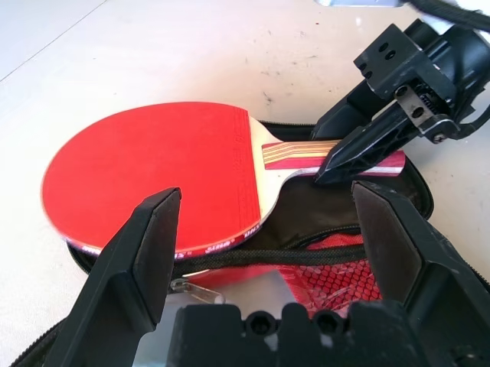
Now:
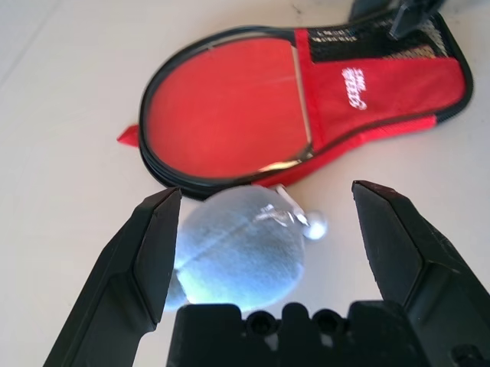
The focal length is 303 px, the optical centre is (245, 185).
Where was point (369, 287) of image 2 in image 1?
out of view
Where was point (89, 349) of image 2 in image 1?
on the gripper
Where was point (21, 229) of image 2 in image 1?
out of view
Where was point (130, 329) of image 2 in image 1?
on the gripper
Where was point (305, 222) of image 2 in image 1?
hidden
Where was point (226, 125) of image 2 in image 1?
hidden
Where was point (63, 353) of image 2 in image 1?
on the gripper
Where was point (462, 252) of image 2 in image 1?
out of view
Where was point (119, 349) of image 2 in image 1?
on the gripper
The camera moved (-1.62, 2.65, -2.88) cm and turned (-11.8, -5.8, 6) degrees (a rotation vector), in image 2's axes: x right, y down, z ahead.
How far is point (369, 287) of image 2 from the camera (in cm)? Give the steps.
Match in image 1: out of view, so can't triangulate
Depth by eye ≈ 20.2 cm
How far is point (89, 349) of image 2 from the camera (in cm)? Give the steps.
Match in image 1: it moves with the camera, so can't triangulate
Depth by eye ≈ 6.4 cm
